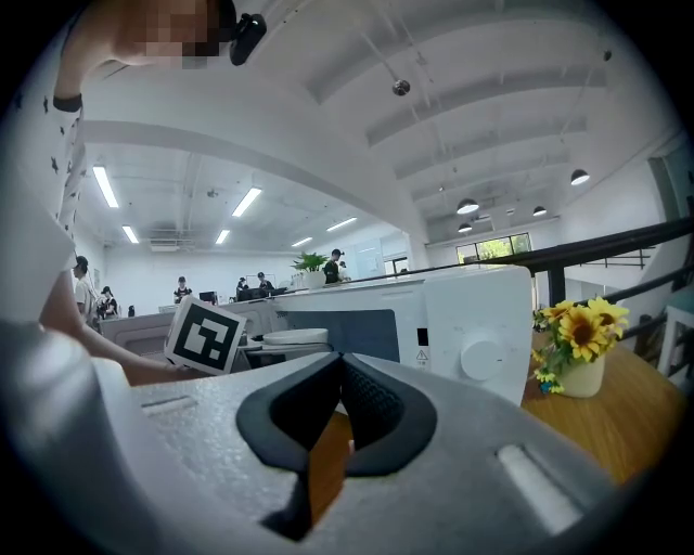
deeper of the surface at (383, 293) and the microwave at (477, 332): The surface at (383, 293).
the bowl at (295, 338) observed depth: 20 centimeters.
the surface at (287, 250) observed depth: 564 centimeters.
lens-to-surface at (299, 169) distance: 146 centimeters.
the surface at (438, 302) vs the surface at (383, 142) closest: The surface at (438, 302).
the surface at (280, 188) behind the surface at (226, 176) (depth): 78 centimeters.
